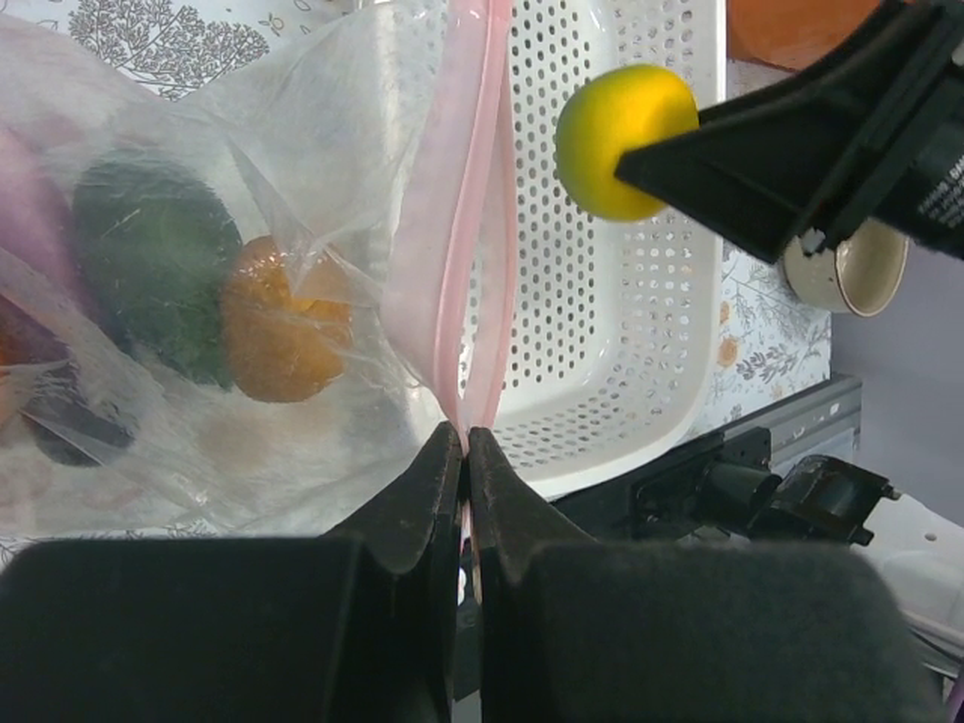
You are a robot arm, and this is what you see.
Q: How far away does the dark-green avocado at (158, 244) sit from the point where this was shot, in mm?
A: 275 millimetres.
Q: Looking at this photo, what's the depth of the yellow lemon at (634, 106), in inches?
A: 10.3 inches.
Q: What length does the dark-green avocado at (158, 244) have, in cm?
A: 9.4 centimetres.
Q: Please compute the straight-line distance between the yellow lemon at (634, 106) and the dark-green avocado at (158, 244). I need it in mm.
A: 227 millimetres.
